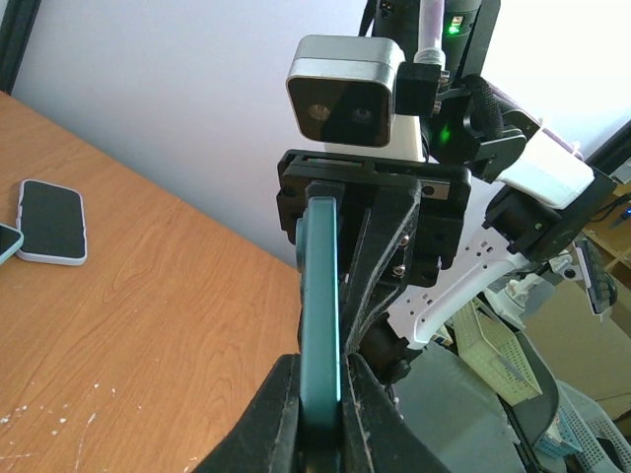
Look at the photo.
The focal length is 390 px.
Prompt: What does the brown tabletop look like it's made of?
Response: Wood, or a wood-look surface.

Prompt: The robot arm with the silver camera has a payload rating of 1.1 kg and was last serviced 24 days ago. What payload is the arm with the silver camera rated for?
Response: It is rated for a payload of 1.1 kg.

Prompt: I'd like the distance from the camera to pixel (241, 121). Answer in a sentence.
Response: Pixel (241, 121) sits about 0.745 m away.

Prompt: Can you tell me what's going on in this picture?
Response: A black gripper holds a slim teal object upright near a wooden table, with another robot arm carrying a camera close behind it and baskets in the background.

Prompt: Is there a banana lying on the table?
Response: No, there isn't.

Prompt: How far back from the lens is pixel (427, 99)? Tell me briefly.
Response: Approximately 0.152 m.

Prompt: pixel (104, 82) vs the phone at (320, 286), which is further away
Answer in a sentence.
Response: The more distant is pixel (104, 82).

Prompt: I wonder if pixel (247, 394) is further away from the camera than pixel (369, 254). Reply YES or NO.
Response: YES

